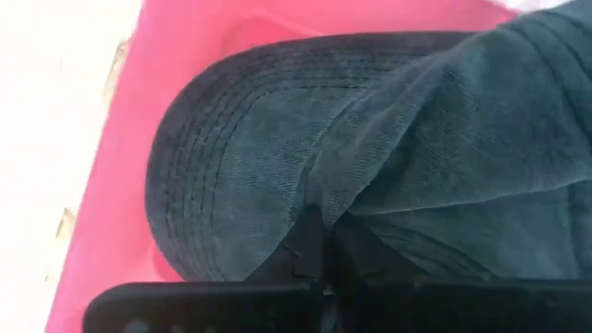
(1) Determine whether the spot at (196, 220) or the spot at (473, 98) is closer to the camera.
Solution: The spot at (473, 98)
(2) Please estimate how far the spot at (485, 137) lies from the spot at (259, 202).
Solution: 7.9 centimeters
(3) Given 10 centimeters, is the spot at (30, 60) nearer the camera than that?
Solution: Nope
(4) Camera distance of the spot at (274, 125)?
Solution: 11.5 centimeters
